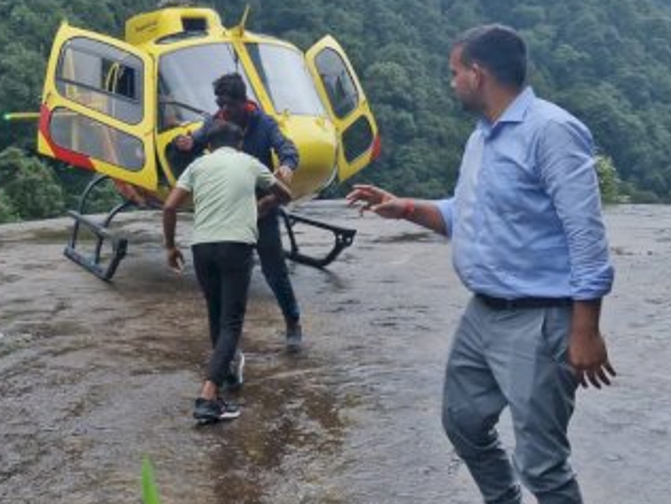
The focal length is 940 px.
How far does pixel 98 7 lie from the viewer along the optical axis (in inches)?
1625

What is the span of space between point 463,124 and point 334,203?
31714mm

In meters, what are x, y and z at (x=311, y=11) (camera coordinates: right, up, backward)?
(-1.35, 13.24, -51.44)

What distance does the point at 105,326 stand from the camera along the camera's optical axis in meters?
6.43

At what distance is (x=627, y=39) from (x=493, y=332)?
6640 centimetres

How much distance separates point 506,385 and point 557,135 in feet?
2.32

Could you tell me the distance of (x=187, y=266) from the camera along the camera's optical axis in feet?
29.3

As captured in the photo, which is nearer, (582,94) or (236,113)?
(236,113)

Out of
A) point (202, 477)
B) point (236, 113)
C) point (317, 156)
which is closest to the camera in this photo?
point (202, 477)

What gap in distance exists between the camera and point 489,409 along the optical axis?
2855 millimetres

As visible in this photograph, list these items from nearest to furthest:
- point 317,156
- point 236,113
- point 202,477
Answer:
point 202,477, point 236,113, point 317,156

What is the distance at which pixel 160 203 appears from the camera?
824 cm

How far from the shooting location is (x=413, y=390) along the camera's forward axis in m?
4.99

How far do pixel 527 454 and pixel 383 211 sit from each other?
3.06 feet

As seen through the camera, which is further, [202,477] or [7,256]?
[7,256]

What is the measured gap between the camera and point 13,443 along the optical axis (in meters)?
4.11

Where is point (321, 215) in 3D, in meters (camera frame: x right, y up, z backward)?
(-0.25, 0.62, -16.07)

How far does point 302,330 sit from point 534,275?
3.77 metres

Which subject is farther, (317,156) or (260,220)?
(317,156)

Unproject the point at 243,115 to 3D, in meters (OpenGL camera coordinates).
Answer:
(-0.54, 0.79, -5.40)

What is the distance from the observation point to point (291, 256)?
8.64 meters

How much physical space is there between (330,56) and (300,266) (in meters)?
2.01

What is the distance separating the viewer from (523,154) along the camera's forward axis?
2673mm
